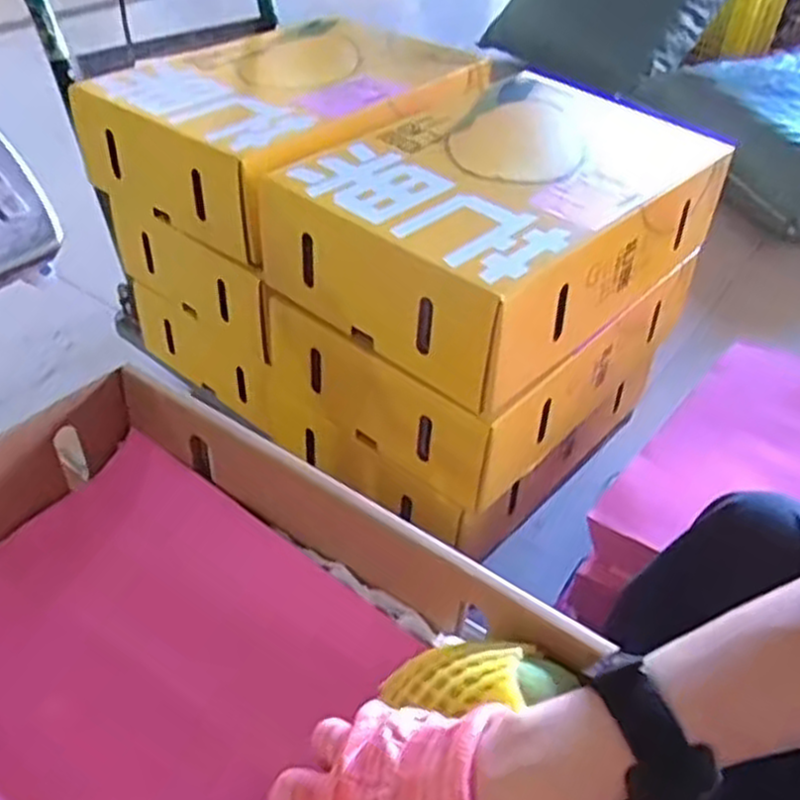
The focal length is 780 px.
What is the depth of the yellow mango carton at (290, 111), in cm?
91.8
